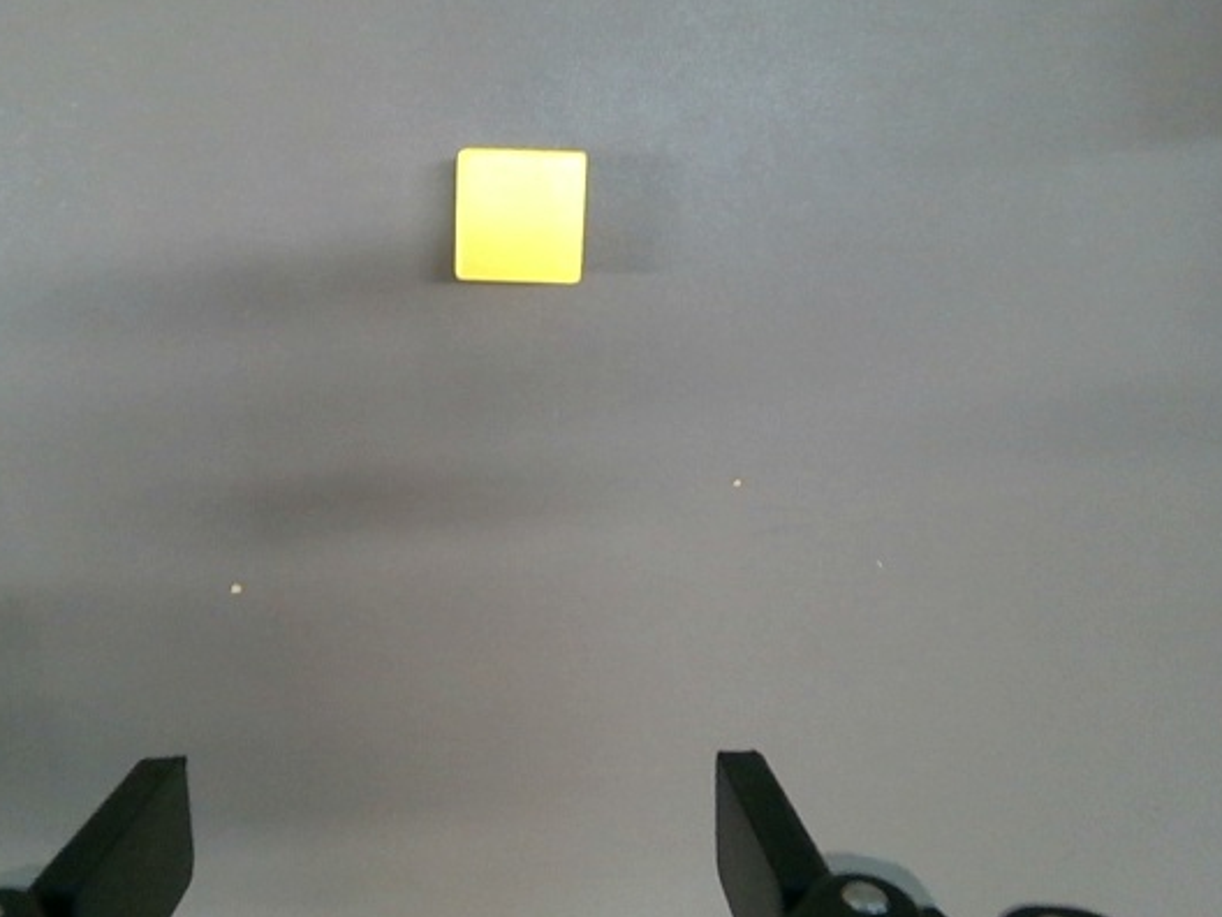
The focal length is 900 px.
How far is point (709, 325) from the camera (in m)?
0.40
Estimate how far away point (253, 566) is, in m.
0.44
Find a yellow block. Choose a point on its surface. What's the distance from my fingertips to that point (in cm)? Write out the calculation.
Where the fingertips would meet: pixel (453, 769), depth ≈ 16.4 cm
Yellow block: pixel (519, 197), depth ≈ 34.3 cm
Ahead = object depth - fingertip depth = 34.3 - 16.4 = 17.9 cm
Right of the fingertips ≈ 1.4 cm
Down from the fingertips ≈ -15.4 cm
Total distance = √(ahead² + right² + down²) = √(17.9² + 1.4² + (-15.4)²) = 23.7 cm
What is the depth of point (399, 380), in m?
0.41
